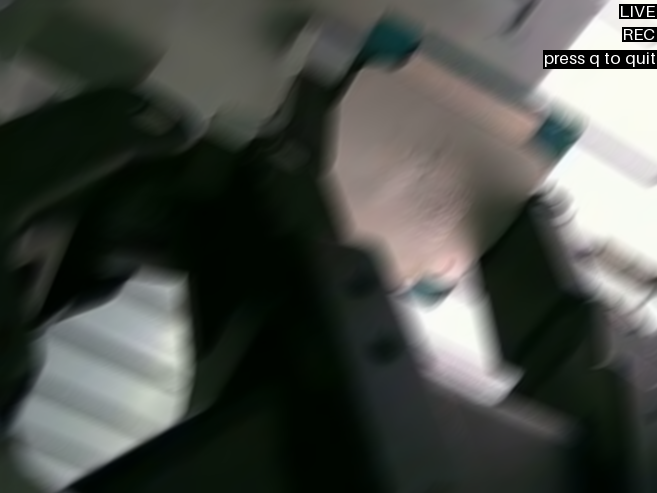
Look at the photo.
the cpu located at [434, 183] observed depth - 14.2 cm
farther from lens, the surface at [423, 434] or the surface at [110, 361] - the surface at [110, 361]
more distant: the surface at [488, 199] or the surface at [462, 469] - the surface at [488, 199]
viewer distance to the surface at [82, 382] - 34.9 cm
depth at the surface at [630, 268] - 28.5 cm
